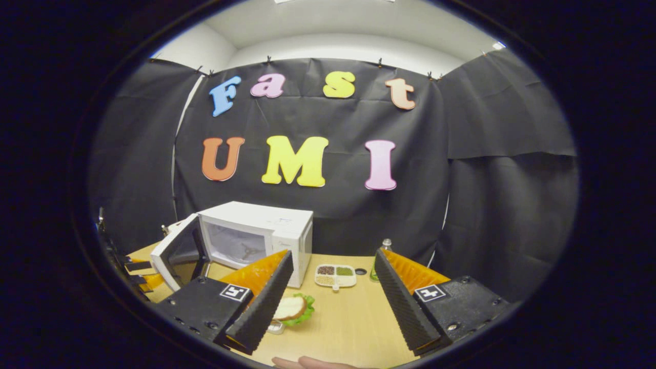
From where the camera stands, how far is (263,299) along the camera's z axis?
6.6 cm

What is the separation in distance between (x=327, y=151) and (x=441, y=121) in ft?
2.566

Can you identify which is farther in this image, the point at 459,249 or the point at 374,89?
the point at 374,89

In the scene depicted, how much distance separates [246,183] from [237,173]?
0.089 m

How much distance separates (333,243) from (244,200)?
0.601m

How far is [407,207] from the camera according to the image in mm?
848

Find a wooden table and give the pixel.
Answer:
[353, 318]

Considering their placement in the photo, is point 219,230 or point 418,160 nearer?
point 219,230

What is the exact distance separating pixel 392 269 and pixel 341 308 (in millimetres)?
464

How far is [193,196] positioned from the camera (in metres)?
0.776

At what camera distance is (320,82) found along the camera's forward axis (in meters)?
0.840

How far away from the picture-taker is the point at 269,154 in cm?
87.4

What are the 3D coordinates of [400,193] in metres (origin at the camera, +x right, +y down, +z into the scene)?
(0.390, 0.037, 0.849)

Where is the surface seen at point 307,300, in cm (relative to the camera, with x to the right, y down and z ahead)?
(-5.5, 31.4, 31.2)

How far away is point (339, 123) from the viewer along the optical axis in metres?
0.861

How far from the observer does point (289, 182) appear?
2.897 feet

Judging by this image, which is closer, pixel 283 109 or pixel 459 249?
pixel 459 249

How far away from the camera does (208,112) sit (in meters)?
0.725
